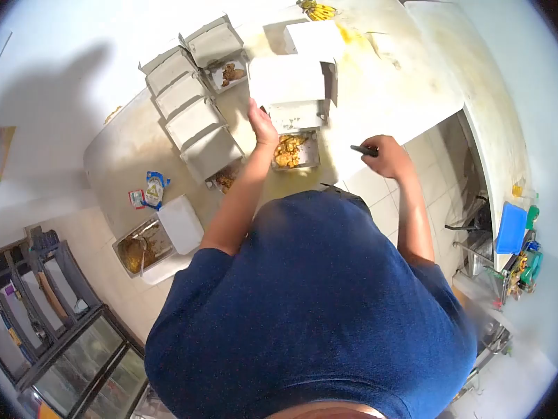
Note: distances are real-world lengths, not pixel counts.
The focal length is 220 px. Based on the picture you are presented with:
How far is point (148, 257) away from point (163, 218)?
25.9cm

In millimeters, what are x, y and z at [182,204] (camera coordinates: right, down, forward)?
(-319, -15, 660)

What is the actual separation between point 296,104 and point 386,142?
28.6 cm

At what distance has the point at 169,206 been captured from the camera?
0.65 metres

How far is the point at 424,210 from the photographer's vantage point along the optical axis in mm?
369

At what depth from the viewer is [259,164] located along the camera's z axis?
0.45 metres

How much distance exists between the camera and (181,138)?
661 mm

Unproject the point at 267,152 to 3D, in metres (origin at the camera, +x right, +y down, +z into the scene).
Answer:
(-0.024, -0.125, 0.460)

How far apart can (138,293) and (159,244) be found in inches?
50.18

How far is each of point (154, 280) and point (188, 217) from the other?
0.38 m

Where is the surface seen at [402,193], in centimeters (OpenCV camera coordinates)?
(24.7, -3.2, 37.7)

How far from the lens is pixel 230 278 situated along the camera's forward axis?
12.10 inches

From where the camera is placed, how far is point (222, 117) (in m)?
0.65

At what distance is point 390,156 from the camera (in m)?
0.37

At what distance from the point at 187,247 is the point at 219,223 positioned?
12.90 inches

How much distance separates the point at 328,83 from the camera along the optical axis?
0.40 meters

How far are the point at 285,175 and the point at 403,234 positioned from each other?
0.45m

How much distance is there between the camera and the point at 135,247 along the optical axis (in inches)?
29.34
